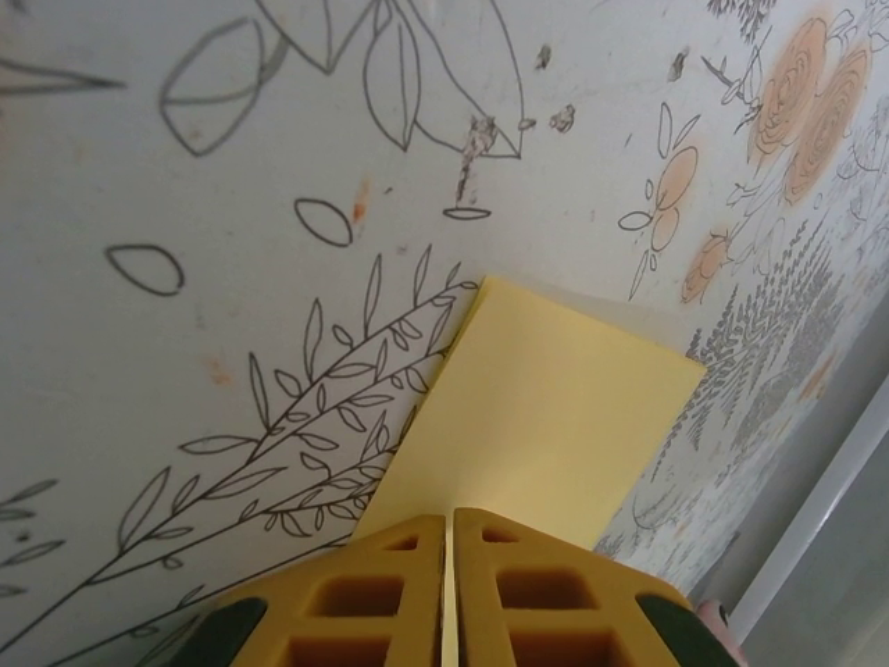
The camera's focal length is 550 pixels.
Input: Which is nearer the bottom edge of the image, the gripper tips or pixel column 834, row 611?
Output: Pixel column 834, row 611
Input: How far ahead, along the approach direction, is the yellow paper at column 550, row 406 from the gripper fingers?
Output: Approximately 1.2 cm
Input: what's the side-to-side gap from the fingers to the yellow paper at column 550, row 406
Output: Right 1.8 cm
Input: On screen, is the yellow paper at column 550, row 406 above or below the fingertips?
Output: Above
